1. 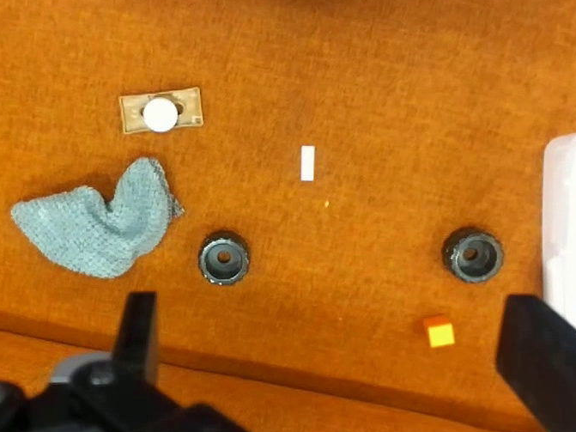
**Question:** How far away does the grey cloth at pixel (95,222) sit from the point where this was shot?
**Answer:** 668 mm

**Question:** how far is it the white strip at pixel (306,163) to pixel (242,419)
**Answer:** 299 mm

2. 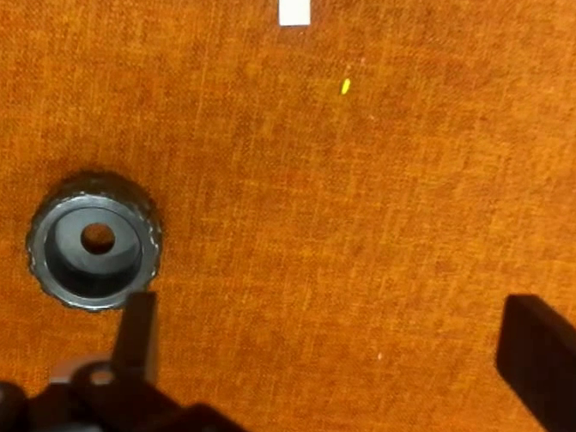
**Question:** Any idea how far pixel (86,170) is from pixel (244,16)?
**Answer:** 100 mm

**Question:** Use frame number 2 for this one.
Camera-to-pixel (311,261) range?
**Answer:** 317 mm

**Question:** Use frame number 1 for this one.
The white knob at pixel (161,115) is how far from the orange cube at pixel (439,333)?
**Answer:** 403 mm

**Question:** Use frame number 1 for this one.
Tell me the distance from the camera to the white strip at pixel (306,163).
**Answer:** 728 mm

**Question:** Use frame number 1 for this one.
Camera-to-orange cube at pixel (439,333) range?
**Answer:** 744 mm

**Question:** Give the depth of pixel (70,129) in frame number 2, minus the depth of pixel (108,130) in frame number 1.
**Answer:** -433 mm

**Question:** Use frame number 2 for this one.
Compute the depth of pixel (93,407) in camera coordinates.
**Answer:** 102 mm

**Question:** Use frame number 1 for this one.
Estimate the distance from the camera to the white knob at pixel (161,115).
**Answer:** 699 mm

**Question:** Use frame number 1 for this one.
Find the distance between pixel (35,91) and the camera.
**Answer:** 701 mm

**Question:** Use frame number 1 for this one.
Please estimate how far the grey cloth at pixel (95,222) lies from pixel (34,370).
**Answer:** 183 mm

